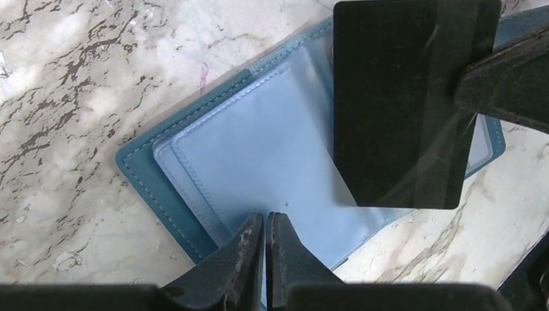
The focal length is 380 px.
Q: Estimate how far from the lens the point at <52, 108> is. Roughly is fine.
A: Around 124 millimeters
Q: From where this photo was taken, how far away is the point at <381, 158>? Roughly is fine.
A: Around 154 millimeters
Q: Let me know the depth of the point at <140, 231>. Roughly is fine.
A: Around 143 millimeters
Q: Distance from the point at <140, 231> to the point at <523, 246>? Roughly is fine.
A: Around 246 millimeters
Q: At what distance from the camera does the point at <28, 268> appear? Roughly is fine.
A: Around 131 millimeters
